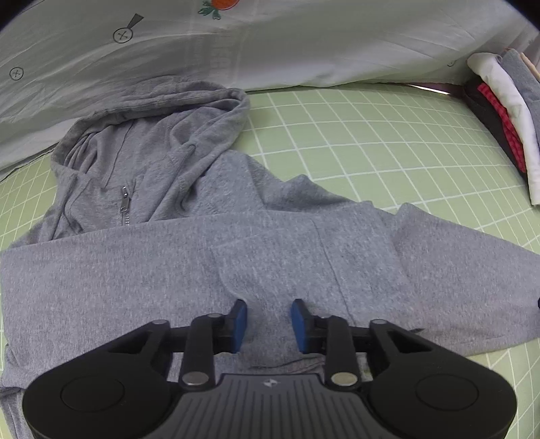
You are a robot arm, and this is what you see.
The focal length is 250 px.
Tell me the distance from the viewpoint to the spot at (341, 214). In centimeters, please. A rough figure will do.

19

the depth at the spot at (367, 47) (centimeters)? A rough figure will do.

27

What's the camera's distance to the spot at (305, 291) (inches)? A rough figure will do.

6

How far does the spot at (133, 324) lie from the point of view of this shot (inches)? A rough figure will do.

6

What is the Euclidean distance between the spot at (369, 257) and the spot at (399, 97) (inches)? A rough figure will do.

14

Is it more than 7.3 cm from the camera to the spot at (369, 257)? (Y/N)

Y

